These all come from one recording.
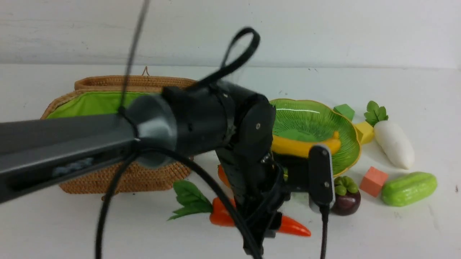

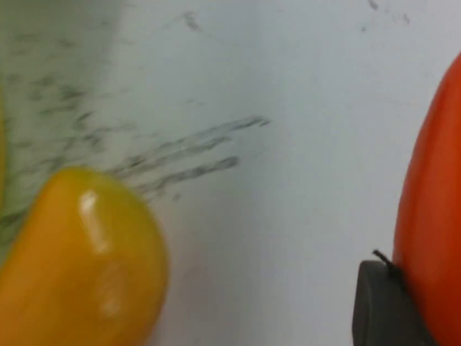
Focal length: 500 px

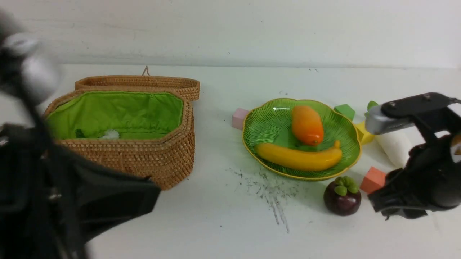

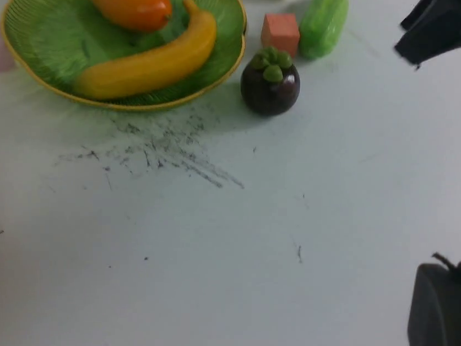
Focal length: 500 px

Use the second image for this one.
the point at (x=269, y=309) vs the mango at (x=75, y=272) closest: mango at (x=75, y=272)
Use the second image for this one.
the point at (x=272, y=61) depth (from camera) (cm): 19.6
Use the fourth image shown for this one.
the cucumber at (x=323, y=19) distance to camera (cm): 53.2
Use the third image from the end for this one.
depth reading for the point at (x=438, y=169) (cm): 9.7
